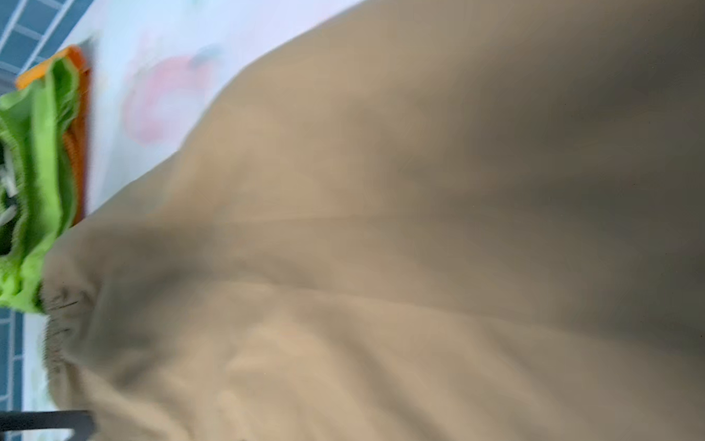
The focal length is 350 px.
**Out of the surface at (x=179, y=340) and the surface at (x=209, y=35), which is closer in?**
the surface at (x=179, y=340)

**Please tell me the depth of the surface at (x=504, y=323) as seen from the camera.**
approximately 15.4cm

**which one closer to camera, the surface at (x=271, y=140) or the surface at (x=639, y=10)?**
the surface at (x=639, y=10)

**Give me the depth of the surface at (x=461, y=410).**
approximately 15.5cm

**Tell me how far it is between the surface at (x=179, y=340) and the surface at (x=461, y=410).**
approximately 20.1cm

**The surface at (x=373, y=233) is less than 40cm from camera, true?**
yes

